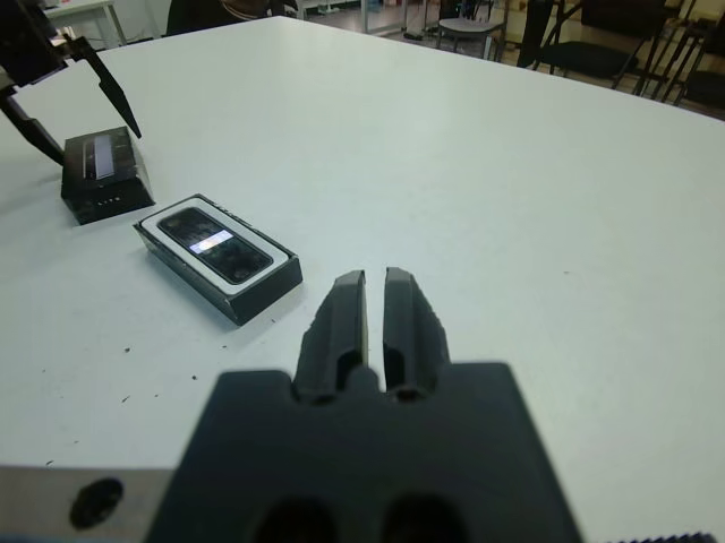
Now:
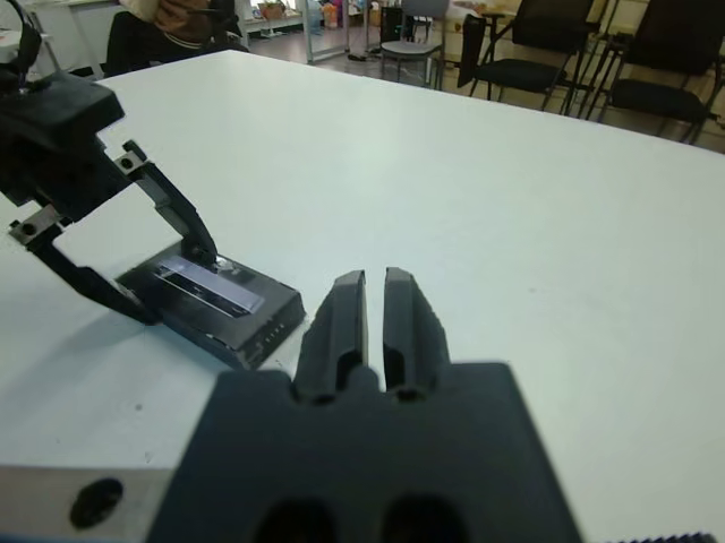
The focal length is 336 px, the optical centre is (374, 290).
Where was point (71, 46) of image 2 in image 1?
[135, 18]
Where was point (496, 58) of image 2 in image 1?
[562, 40]
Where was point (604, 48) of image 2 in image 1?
[682, 35]
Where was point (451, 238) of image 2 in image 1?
[491, 211]
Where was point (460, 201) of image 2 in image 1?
[505, 174]
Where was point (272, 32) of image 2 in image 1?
[329, 8]
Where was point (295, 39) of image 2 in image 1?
[351, 15]
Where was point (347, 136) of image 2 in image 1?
[390, 102]
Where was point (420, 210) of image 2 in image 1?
[460, 181]
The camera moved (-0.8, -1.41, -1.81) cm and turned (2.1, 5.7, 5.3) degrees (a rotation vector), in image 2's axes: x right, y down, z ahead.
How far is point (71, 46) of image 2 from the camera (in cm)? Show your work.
Match in image 1: (135, 18)
Lens distortion: too large to triangulate
Estimated depth ≈ 201.7 cm
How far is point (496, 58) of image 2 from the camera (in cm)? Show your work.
Match in image 1: (562, 40)
Lens distortion: small
Without the rotation = (562, 40) rotated by (-2.1, -5.7, -5.3) degrees = (495, 56)
Disparity in y = 56 - 58 = -2 px, too small to triangulate
Estimated depth ≈ 200.7 cm
